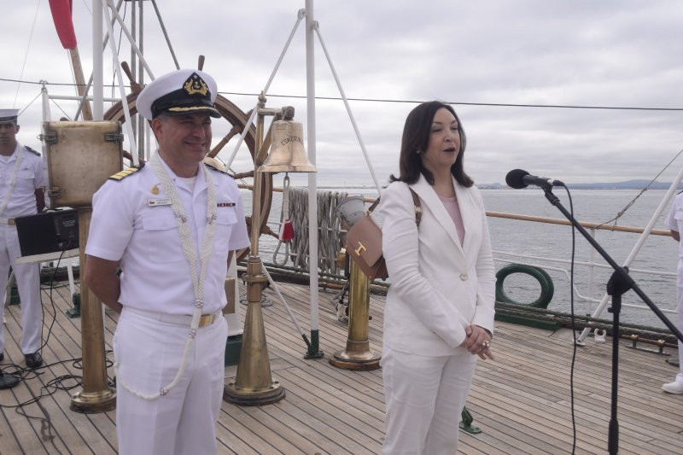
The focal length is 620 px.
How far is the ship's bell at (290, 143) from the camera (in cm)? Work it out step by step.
Edges: (260, 168), (314, 168)
Actual size across the line of sight ~ 28.5 cm
Apparent size = 314 - 260 = 54 px
Depth = focal length * actual size / apparent size = 620 * 28.5 / 54 = 327.2 cm
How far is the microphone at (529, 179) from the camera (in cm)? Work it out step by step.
Edges: (506, 183), (564, 183)
Actual size across the line of sight ~ 19.2 cm
Apparent size = 564 - 506 = 58 px
Depth = focal length * actual size / apparent size = 620 * 19.2 / 58 = 205.2 cm
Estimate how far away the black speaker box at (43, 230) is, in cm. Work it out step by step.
Edges: (17, 235), (78, 227)
Actual size across the line of sight ~ 31.7 cm
Apparent size = sqrt((78 - 17)**2 + (235 - 227)**2) = 62 px
Depth = focal length * actual size / apparent size = 620 * 31.7 / 62 = 317.0 cm
